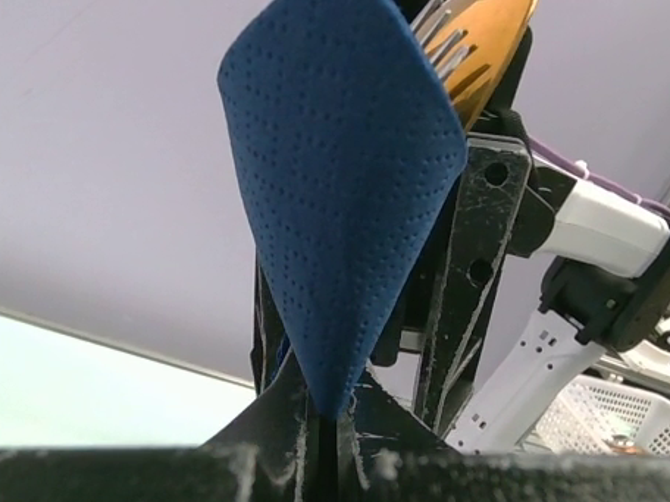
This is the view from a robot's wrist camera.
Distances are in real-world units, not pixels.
The distance separating the point at (55, 194) and the point at (93, 382) is roughly 25.8 centimeters.
Depth comparison of the point at (517, 241) and the point at (306, 451): the farther is the point at (517, 241).
Of the point at (632, 420) and the point at (55, 194), the more remote from the camera is the point at (632, 420).
The camera sees the point at (219, 426) at a depth of 72.9 centimeters.
The z-distance from the camera to the point at (369, 21) is 8.9 centimeters.
